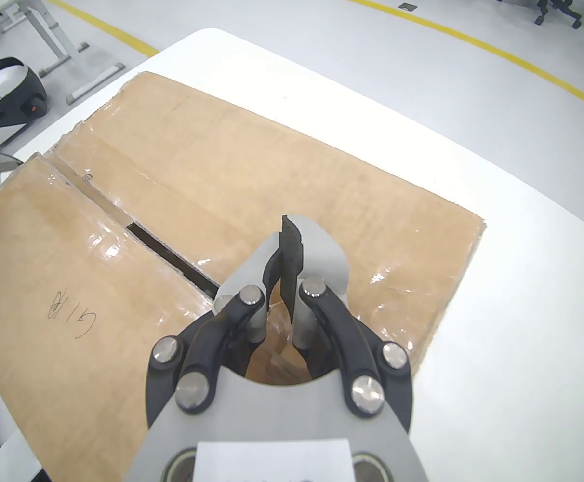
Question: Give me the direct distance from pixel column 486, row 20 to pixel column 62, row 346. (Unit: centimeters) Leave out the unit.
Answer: 265.1

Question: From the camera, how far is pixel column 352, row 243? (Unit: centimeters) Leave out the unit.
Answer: 12.9

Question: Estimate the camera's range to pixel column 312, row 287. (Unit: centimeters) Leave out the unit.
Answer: 8.2

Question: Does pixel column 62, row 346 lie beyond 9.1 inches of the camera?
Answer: no

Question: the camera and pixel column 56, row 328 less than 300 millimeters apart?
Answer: yes

